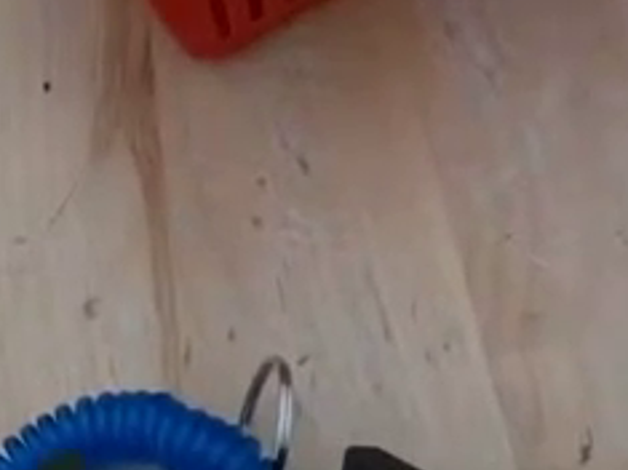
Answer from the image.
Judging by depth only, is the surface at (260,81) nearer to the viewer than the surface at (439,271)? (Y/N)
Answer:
N
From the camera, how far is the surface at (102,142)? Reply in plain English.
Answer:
Somewhere near 0.166 m.
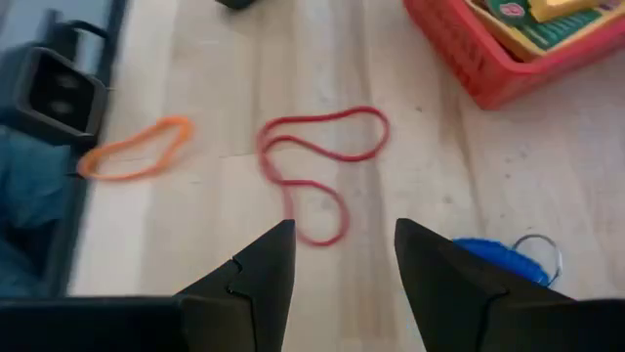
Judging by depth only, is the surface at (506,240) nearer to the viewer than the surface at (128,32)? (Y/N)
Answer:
Y
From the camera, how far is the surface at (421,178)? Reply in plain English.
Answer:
Somewhere near 0.165 m.
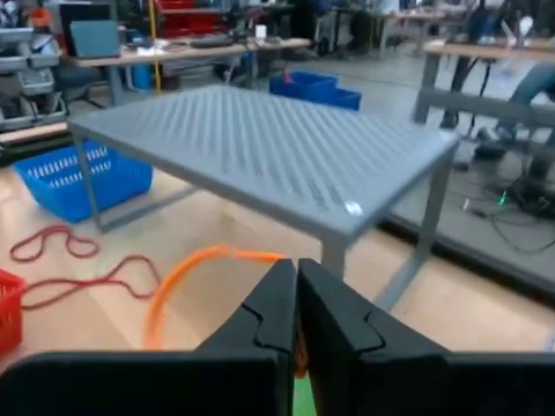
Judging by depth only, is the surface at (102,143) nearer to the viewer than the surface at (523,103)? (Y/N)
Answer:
Y
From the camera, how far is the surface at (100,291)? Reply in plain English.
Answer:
Somewhere near 0.345 m.
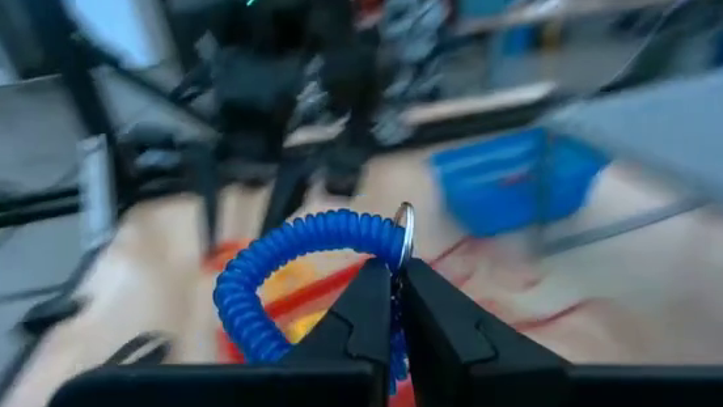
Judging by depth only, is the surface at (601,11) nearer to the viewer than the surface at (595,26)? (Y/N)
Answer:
Y
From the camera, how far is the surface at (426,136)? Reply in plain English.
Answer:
Somewhere near 0.644 m.
